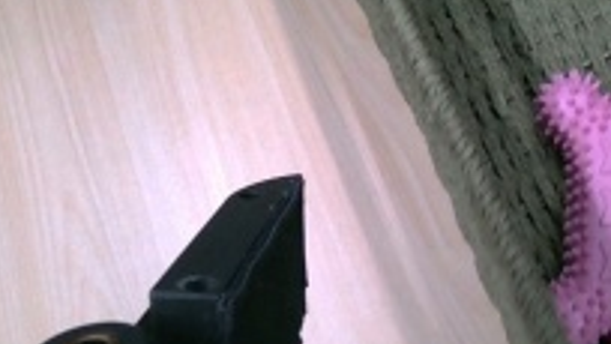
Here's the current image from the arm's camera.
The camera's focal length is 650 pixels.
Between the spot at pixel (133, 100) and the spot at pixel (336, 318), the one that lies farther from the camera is the spot at pixel (133, 100).
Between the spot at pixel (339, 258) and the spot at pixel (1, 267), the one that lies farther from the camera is the spot at pixel (1, 267).
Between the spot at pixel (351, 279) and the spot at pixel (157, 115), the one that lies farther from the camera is the spot at pixel (157, 115).
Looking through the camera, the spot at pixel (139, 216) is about 12.8 inches away.
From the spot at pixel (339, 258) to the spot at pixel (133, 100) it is 5.5 inches.
